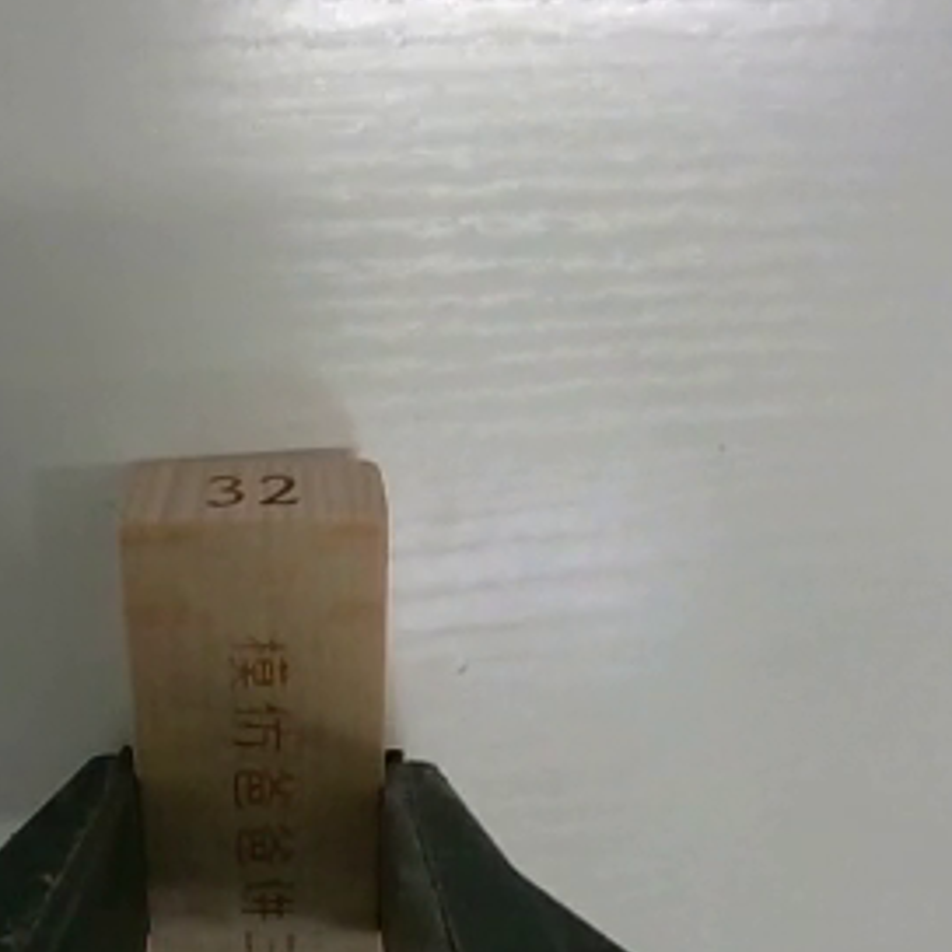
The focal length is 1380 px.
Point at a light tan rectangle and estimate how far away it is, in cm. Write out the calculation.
Pixel: (253, 554)
Edge pixels: (141, 784), (379, 784)
Apparent size = 379 - 141 = 238 px
Real size ≈ 2.3 cm
Depth = focal length × real size / apparent size = 1380 × 2.3 / 238 = 13.3 cm
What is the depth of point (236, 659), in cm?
12.8
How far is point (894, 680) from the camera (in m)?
0.164
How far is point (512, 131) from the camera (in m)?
0.126
